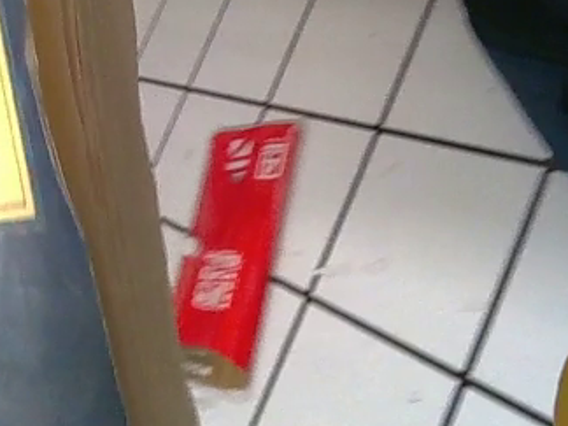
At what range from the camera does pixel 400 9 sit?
408 millimetres

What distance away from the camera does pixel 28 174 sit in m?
0.108

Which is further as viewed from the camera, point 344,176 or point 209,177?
point 209,177

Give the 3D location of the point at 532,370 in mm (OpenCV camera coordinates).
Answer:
(98, 62, 298)

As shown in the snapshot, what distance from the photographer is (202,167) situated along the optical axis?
0.488m

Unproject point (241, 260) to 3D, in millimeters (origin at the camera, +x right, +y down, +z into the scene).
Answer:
(-27, 28, 421)

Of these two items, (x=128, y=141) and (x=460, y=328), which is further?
(x=460, y=328)

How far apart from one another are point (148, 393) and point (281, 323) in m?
0.285

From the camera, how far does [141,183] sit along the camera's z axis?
113 mm

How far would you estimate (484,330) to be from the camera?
0.316m

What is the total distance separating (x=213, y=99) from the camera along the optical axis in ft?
1.666

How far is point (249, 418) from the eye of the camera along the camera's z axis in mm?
389

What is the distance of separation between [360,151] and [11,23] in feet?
0.990

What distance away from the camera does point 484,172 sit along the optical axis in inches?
13.35

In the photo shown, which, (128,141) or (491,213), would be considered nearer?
(128,141)

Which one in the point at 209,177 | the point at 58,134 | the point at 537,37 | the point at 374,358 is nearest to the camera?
the point at 58,134

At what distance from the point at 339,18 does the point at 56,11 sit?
0.361 m

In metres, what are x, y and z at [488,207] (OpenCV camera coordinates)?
(0.092, -0.003, 0.333)

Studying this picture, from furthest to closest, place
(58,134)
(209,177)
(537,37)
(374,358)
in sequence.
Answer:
1. (209,177)
2. (374,358)
3. (537,37)
4. (58,134)

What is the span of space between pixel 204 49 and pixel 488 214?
28.8 cm

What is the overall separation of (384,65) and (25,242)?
1.056ft

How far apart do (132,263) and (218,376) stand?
12.06 inches

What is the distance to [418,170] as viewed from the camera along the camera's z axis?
0.365 m
